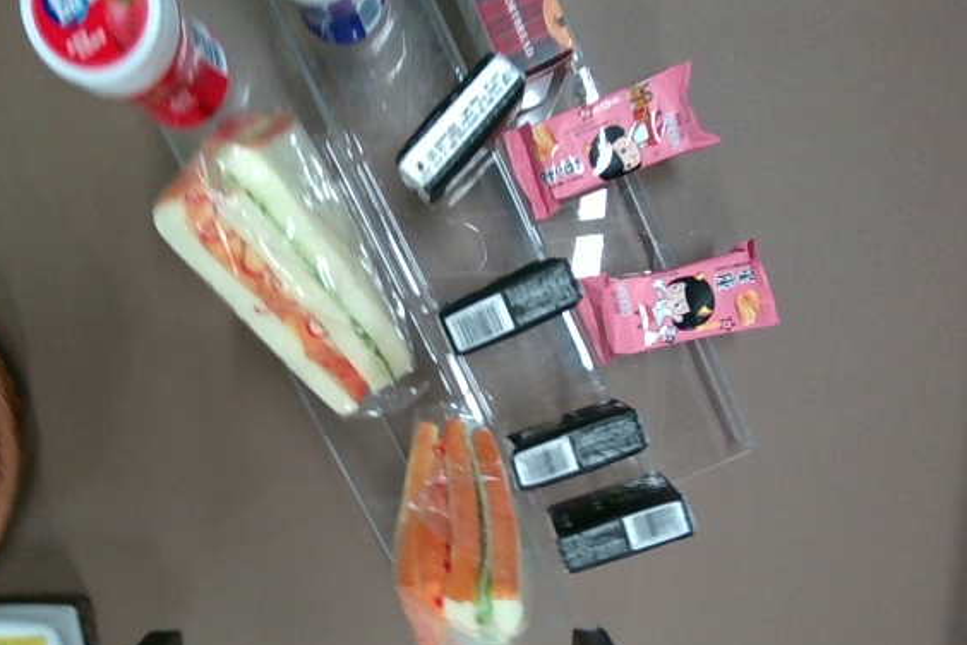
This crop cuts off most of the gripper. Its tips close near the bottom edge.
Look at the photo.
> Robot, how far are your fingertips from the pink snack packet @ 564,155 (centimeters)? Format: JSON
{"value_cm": 33.5}
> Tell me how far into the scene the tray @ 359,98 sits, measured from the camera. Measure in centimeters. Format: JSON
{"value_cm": 44.6}
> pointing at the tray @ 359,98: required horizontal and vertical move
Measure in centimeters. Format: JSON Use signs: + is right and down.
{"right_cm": -3.7, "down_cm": -22.5}
